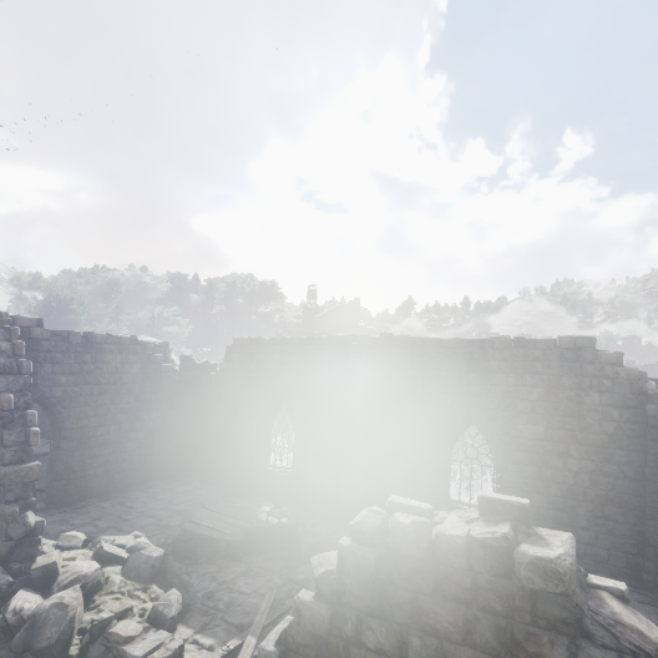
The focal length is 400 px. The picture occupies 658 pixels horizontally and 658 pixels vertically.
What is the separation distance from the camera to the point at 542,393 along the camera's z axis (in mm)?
12325

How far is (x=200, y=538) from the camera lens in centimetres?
1300

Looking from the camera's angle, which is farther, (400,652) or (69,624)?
(69,624)

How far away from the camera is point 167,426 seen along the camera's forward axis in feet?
63.6

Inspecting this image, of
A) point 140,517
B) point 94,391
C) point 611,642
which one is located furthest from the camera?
point 94,391

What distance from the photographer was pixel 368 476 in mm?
14819

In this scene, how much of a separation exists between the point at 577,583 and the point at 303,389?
13.7 meters

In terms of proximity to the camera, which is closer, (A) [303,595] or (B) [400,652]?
(B) [400,652]

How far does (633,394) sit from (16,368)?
16.9 m

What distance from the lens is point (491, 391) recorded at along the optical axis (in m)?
13.1

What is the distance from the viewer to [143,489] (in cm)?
1756

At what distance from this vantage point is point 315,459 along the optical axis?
16530 mm

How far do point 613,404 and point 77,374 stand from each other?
61.7 ft

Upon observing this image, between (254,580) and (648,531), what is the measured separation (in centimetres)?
1089

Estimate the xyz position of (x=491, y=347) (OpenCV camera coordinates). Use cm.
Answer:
(559, 67, 1325)

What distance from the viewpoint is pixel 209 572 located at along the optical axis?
10.9 m

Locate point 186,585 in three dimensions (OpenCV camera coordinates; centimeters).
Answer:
(-362, 661, 1030)

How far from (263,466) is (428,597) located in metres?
14.7

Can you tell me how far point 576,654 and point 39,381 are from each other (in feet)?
56.0

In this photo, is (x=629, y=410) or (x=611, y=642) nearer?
(x=611, y=642)

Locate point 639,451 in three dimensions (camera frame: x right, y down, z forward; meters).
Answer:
(9.06, 3.61, 10.90)

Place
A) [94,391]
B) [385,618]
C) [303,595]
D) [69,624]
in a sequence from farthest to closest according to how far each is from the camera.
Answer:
[94,391] → [69,624] → [303,595] → [385,618]

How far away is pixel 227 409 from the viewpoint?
1935 centimetres
